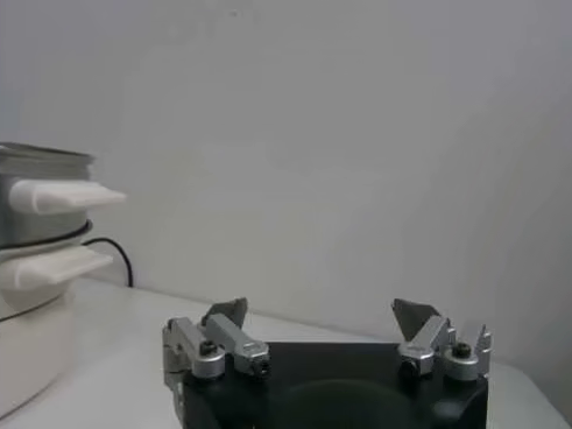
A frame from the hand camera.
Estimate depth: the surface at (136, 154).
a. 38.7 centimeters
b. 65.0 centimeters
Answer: b
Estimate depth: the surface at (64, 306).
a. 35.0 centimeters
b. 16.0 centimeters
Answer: a
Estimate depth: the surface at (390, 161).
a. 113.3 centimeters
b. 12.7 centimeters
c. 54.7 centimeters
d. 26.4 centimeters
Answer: c
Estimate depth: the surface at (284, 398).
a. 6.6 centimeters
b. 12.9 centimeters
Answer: b
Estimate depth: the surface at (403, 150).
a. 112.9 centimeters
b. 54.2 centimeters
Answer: b
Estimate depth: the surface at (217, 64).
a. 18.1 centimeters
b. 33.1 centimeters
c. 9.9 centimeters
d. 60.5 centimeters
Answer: d
